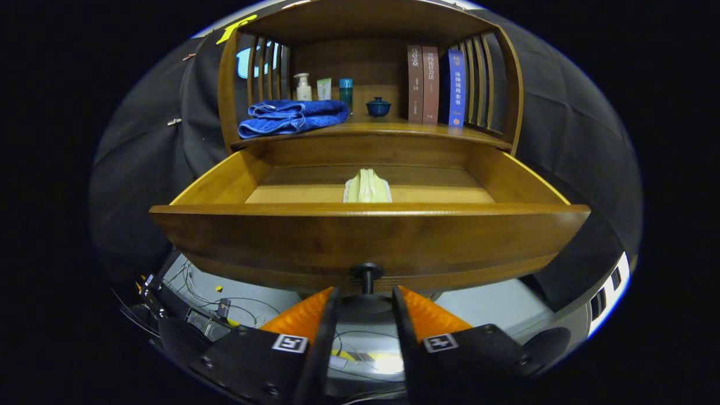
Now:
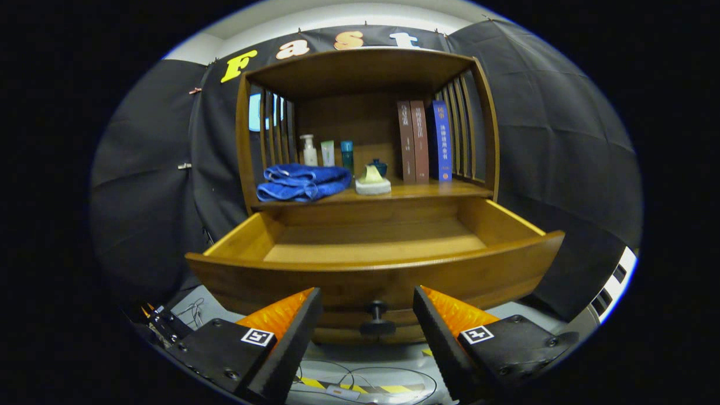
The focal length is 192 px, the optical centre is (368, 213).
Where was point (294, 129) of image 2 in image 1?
[288, 72]
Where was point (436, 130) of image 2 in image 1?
[450, 76]
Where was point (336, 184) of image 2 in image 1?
[329, 117]
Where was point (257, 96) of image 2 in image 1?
[254, 46]
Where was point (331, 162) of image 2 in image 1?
[326, 98]
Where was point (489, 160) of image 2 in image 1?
[509, 111]
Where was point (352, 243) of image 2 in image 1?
[343, 185]
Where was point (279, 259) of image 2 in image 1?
[259, 203]
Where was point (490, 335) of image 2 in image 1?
on the gripper
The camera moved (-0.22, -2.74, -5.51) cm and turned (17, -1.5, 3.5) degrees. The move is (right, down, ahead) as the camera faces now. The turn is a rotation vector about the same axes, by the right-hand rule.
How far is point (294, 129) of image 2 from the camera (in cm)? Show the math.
Match in image 1: (288, 72)
Lens distortion: too large to triangulate
Depth by eye: about 60.2 cm
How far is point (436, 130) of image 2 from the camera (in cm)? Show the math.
Match in image 1: (450, 76)
Lens distortion: too large to triangulate
Depth by eye: about 45.3 cm
